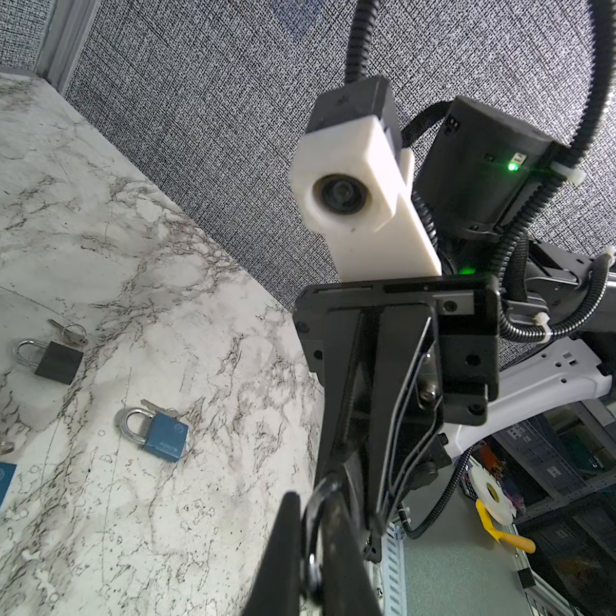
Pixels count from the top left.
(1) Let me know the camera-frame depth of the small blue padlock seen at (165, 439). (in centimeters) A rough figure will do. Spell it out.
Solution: Thirty-three centimetres
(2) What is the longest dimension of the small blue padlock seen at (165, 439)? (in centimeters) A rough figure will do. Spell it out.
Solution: Seven centimetres
